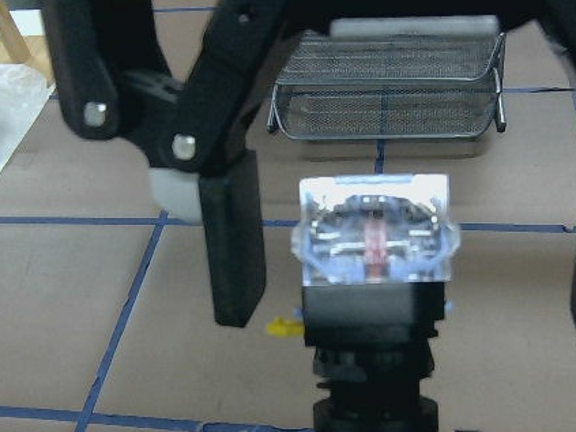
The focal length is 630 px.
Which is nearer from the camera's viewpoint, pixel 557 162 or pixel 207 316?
pixel 207 316

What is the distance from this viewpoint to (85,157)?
2.663ft

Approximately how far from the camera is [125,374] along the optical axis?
0.584 meters

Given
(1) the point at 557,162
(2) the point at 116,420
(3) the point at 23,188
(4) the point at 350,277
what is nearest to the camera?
(4) the point at 350,277

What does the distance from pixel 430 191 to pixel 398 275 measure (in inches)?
0.79

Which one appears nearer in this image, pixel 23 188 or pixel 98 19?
pixel 98 19

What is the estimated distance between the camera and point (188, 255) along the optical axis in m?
0.674

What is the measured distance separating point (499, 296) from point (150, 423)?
13.24 inches

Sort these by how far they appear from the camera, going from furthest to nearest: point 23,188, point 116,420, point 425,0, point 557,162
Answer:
1. point 23,188
2. point 557,162
3. point 116,420
4. point 425,0

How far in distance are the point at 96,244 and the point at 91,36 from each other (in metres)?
0.605

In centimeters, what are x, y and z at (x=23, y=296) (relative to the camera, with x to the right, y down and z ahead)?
(-27.2, 8.3, 66.6)

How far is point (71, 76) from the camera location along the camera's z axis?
13.1 centimetres

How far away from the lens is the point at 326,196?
138 millimetres

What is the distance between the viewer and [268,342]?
585 millimetres

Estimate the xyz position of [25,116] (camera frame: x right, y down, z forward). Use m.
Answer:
(-0.370, -0.140, 0.923)

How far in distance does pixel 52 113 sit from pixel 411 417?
0.850 m

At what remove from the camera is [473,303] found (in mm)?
583

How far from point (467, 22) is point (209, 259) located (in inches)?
2.93

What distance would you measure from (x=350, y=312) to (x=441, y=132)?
63.7 cm

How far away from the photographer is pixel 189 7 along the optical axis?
1.043m

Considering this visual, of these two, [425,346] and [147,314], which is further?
[147,314]

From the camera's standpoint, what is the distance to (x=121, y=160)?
31.51 inches

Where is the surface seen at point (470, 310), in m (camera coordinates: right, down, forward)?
(0.170, 0.088, 0.578)
